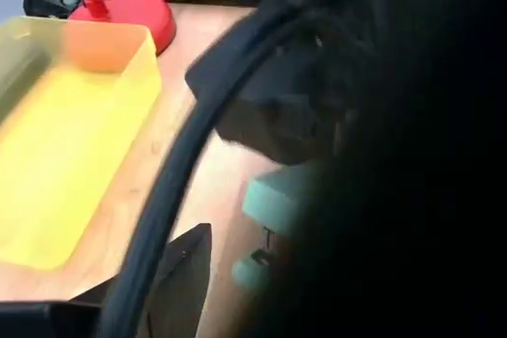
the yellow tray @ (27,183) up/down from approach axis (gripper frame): down 57 millimeters
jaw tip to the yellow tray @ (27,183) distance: 316 millimeters
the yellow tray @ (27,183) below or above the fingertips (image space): above
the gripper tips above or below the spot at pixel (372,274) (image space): above
